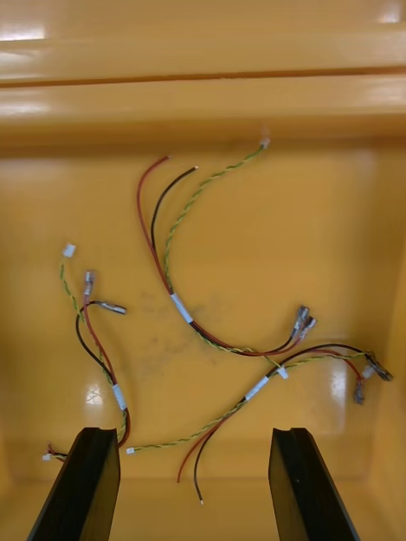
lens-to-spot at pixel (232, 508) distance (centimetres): 27
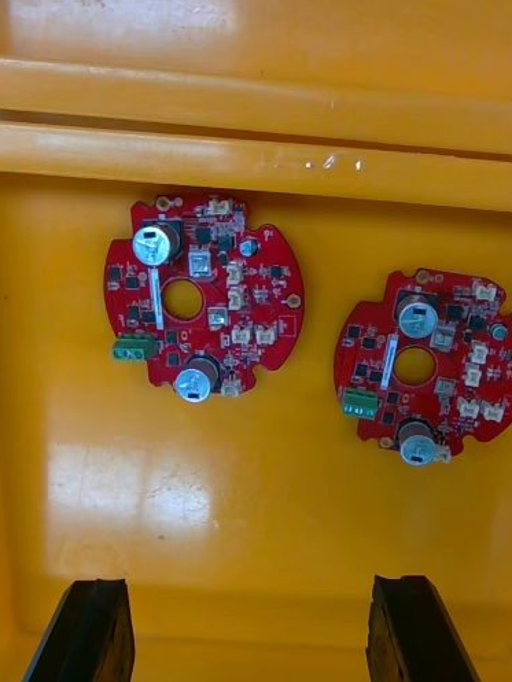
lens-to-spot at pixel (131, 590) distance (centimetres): 31
